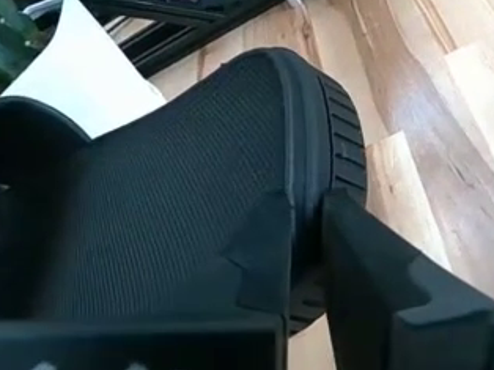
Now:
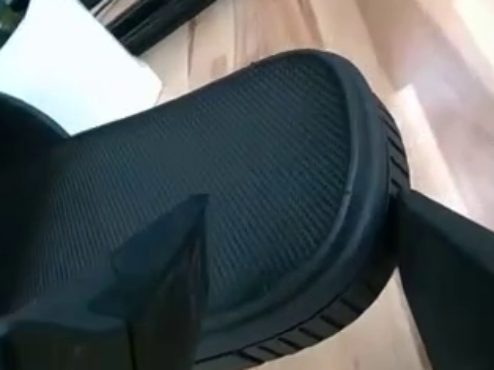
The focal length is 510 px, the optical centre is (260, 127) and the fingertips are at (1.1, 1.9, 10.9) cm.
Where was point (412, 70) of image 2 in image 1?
[405, 116]
